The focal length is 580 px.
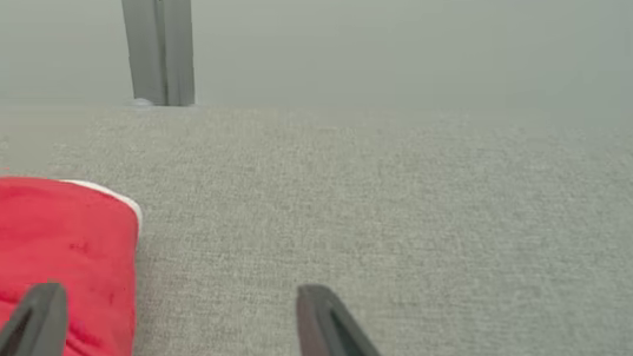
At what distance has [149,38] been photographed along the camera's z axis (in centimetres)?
64.6

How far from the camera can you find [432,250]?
0.861 feet

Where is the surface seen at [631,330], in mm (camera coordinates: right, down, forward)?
(110, 56, 237)

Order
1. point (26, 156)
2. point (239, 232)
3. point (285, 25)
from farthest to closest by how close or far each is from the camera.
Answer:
point (285, 25) → point (26, 156) → point (239, 232)

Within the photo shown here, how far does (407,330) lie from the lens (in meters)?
0.22

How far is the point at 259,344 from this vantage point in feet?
0.67

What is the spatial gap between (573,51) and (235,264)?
1.776 feet

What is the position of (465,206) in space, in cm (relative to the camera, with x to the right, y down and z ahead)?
(6.6, 1.5, 29.5)

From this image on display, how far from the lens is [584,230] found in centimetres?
28.9

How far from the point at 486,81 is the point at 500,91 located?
1.9cm

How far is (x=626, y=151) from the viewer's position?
1.176ft

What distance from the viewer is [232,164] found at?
0.31 meters

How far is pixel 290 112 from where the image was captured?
1.254 ft

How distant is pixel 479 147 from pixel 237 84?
38.3cm

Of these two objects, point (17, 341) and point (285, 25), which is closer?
point (17, 341)

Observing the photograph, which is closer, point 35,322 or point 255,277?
point 35,322

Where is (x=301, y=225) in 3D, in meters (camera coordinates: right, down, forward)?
(-0.007, 0.021, 0.267)

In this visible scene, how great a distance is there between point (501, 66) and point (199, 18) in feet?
1.03

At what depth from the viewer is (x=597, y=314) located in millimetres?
241

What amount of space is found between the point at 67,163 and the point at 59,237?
0.13 meters

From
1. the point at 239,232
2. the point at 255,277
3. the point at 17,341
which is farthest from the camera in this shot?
the point at 239,232

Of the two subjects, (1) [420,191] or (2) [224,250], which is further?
(1) [420,191]

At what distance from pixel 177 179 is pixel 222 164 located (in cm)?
2.9
